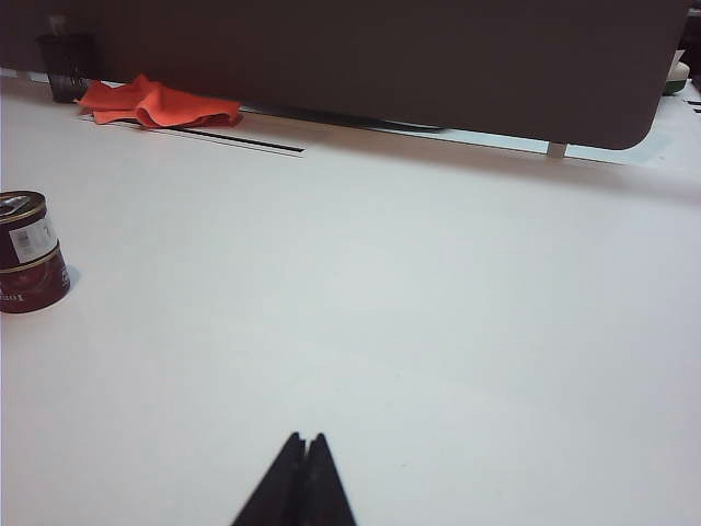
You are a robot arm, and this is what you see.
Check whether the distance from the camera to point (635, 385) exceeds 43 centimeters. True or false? False.
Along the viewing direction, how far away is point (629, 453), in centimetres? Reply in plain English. The depth is 27.2 centimeters.
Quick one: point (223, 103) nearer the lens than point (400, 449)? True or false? False.
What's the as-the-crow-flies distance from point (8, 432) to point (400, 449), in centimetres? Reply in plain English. I'd say 21.5 centimeters.
